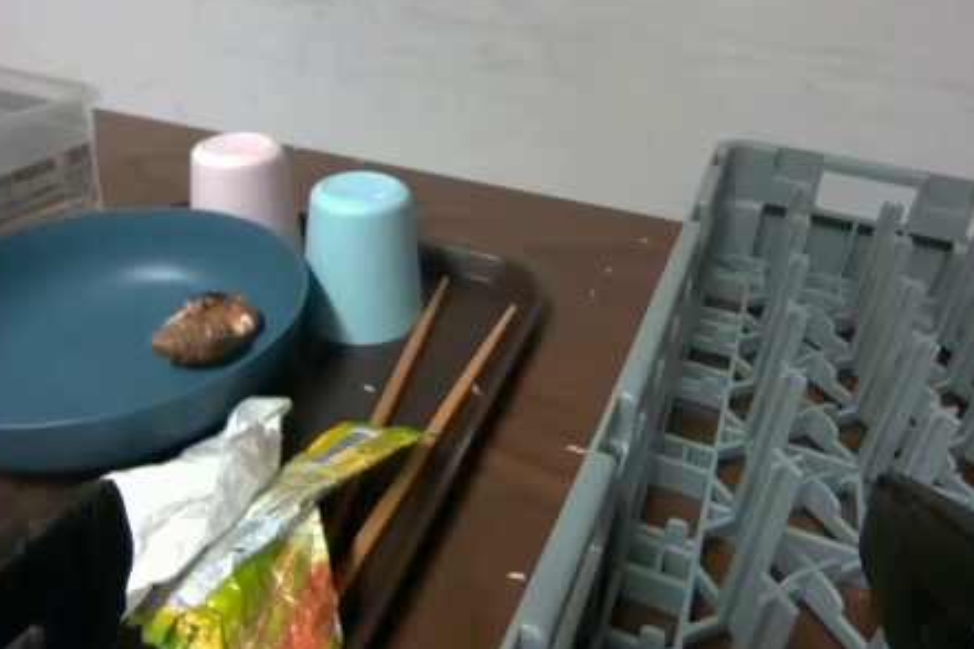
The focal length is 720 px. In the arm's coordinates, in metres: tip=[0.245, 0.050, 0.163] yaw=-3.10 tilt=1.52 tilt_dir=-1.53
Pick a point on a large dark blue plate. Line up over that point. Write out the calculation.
Large dark blue plate: pixel (12, 369)
Going straight down, the gripper lands: below the picture
Offset right in the picture ≈ -0.249 m
Offset up in the picture ≈ 0.235 m
Picture right, in the arm's axes = (cos(yaw), sin(yaw)) = (cos(-3.10), sin(-3.10)) = (-0.999, -0.042)
Picture up, in the arm's axes = (-sin(yaw), cos(yaw)) = (0.042, -0.999)
Move = offset right × picture right + offset up × picture up = -0.249 × (-0.999, -0.042) + 0.235 × (0.042, -0.999) = (0.259, -0.224) m
Target = tip + move = (0.245, 0.050) + (0.259, -0.224) = (0.504, -0.174) m
Length of the move = √(0.259² + (-0.224)²) = 0.342 m
Already lined up (within 0.02 m)? 0.342 ≥ 0.02, so no
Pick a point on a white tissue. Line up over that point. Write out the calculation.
White tissue: pixel (188, 493)
Going straight down, the gripper lands: below the picture
Offset right in the picture ≈ -0.112 m
Offset up in the picture ≈ 0.129 m
Picture right, in the arm's axes = (cos(yaw), sin(yaw)) = (cos(-3.10), sin(-3.10)) = (-0.999, -0.042)
Picture up, in the arm's axes = (-sin(yaw), cos(yaw)) = (0.042, -0.999)
Move = offset right × picture right + offset up × picture up = -0.112 × (-0.999, -0.042) + 0.129 × (0.042, -0.999) = (0.117, -0.124) m
Target = tip + move = (0.245, 0.050) + (0.117, -0.124) = (0.362, -0.074) m
Length of the move = √(0.117² + (-0.124)²) = 0.170 m
Already lined up (within 0.02 m)? 0.170 ≥ 0.02, so no
